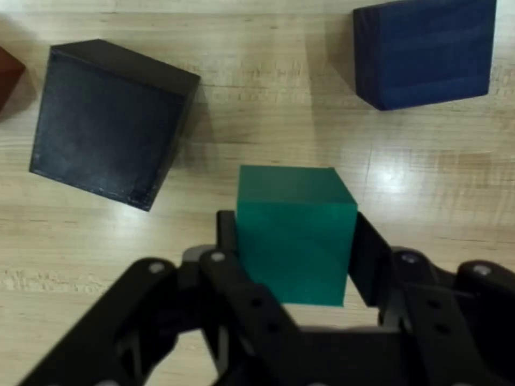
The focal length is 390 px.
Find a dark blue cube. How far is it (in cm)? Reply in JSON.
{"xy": [423, 38], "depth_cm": 18.3}
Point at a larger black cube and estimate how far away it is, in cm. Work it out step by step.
Pixel: (118, 95)
Edge pixels: (42, 97), (175, 143)
Apparent size = sqrt((175 - 42)**2 + (143 - 97)**2) = 141 px
Actual size ~ 6.6 cm
Depth = focal length * actual size / apparent size = 390 * 6.6 / 141 = 18.3 cm
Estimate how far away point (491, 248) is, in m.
0.278
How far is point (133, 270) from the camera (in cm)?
11.5
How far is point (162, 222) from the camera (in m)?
0.288
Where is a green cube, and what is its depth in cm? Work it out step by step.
Pixel: (296, 207)
Edge pixels: (237, 232), (352, 237)
Apparent size = sqrt((352 - 237)**2 + (237 - 232)**2) = 115 px
Actual size ~ 4.3 cm
Depth = focal length * actual size / apparent size = 390 * 4.3 / 115 = 14.6 cm
